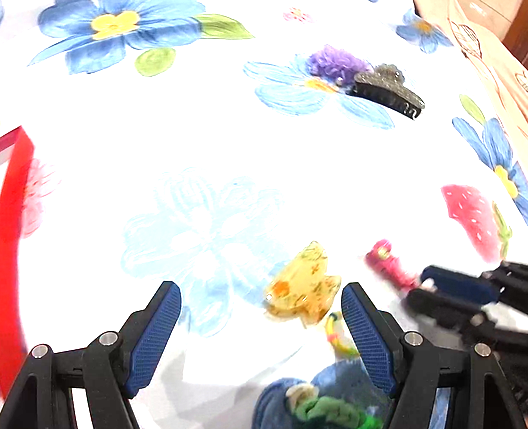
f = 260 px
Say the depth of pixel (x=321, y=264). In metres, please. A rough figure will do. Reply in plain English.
Pixel (x=321, y=264) sits 0.13 meters from the camera.
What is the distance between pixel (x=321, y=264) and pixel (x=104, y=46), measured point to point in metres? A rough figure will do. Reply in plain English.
The distance from pixel (x=321, y=264) to pixel (x=104, y=46) is 0.35 meters.
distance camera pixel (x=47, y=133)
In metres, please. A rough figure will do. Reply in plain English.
Pixel (x=47, y=133) lies at roughly 0.17 meters from the camera.
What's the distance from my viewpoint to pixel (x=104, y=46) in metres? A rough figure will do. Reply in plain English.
Pixel (x=104, y=46) appears at a camera distance of 0.24 meters.
